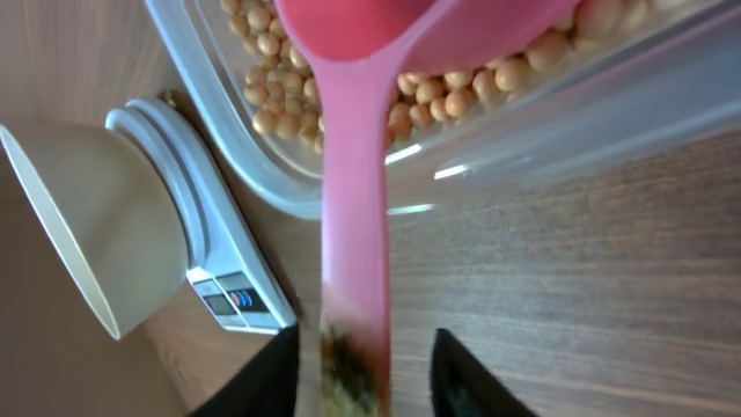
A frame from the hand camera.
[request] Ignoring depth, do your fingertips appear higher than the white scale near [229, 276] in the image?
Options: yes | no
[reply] no
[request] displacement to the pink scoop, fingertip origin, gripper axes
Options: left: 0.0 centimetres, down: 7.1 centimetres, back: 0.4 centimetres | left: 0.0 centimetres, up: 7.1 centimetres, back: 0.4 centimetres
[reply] left: 0.0 centimetres, up: 7.1 centimetres, back: 0.4 centimetres
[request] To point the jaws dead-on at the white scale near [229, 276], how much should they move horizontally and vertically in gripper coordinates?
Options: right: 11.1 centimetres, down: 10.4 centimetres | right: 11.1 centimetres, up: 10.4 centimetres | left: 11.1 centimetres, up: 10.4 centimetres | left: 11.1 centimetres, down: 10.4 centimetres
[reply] left: 11.1 centimetres, down: 10.4 centimetres
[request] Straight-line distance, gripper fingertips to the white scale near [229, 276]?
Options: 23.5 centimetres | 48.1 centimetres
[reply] 23.5 centimetres
